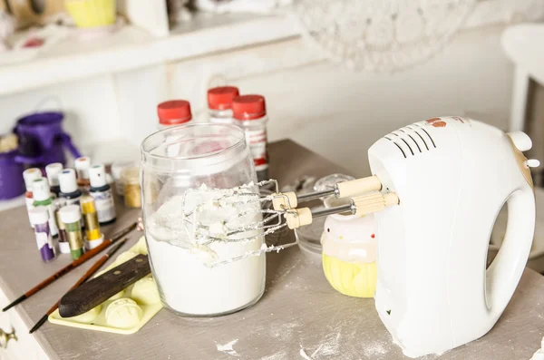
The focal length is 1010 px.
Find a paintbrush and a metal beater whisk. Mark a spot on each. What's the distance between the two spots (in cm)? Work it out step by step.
Paintbrush: pixel (81, 282), depth ≈ 95.0 cm
Metal beater whisk: pixel (264, 219), depth ≈ 88.2 cm
Gap across the image ≈ 18.3 cm
Depth gap = 95.0 - 88.2 = 6.8 cm
Distance = √(gap across the image² + depth gap²) = √(18.3² + 6.8²) = 19.5 cm
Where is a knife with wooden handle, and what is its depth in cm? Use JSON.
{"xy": [103, 287], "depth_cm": 89.9}
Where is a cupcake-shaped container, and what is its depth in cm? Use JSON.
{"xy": [350, 252], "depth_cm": 88.4}
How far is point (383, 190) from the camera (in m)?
0.810
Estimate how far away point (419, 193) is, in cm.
78.6
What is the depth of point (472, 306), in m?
0.827
